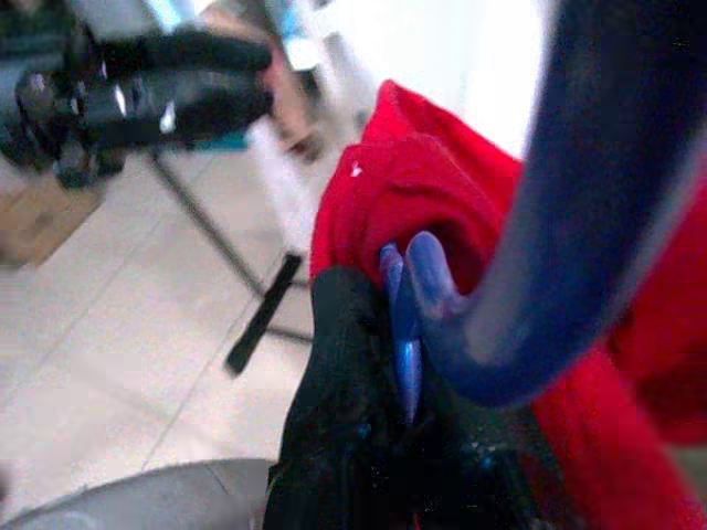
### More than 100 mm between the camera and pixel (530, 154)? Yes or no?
no

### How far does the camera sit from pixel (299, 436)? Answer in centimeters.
Looks like 5.8 cm.

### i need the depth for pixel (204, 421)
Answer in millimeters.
That's 957 mm.

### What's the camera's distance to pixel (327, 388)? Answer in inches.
I'd say 2.4 in.

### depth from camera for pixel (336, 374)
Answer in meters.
Around 0.061 m.

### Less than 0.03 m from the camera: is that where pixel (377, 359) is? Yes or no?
no

